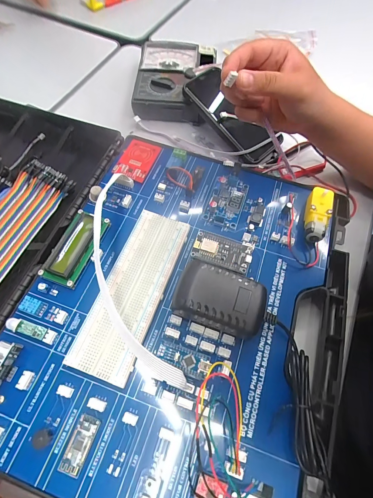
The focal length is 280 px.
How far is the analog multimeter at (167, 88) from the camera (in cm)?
45.2
